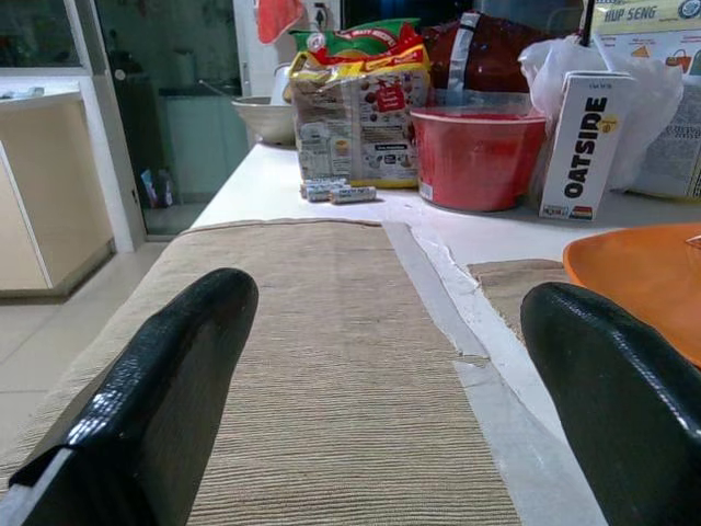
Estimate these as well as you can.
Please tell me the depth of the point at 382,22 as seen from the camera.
About 52.9 centimetres.
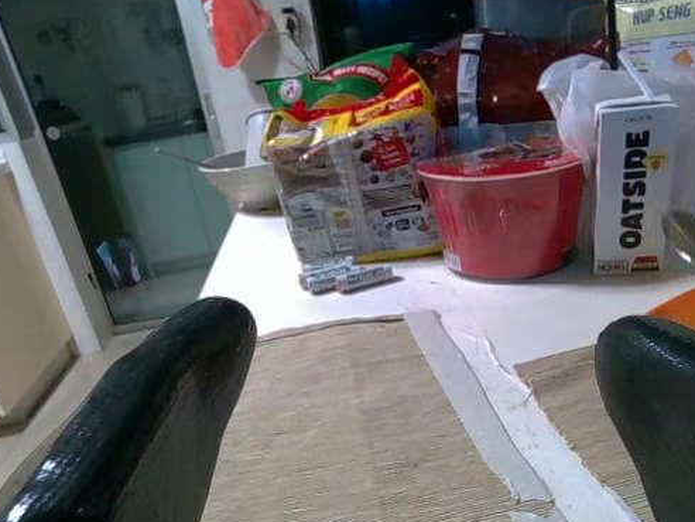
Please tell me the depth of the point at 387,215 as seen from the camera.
About 49.0 centimetres.
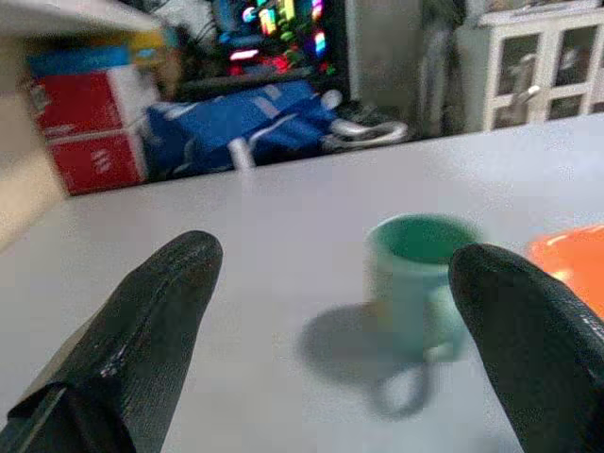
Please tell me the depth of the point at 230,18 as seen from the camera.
About 118.8 centimetres.
